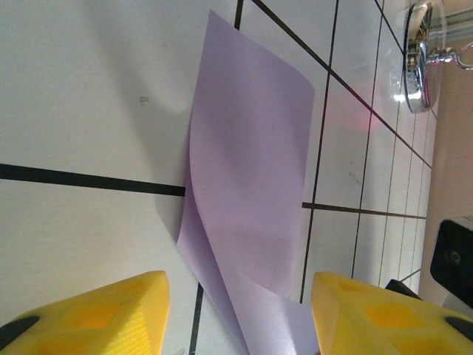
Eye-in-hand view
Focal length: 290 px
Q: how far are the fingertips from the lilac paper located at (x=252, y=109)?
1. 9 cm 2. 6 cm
1

